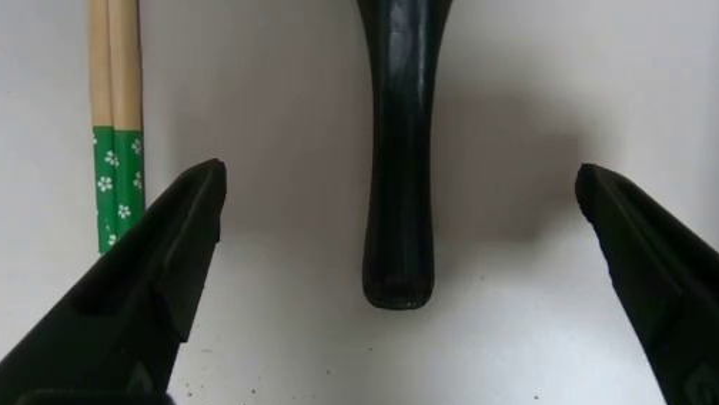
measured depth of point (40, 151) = 15.7 cm
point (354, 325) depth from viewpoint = 15.9 cm
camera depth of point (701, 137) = 14.3 cm
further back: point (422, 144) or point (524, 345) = point (524, 345)
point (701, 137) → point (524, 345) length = 8.8 cm
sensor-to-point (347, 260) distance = 15.6 cm
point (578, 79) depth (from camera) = 14.3 cm
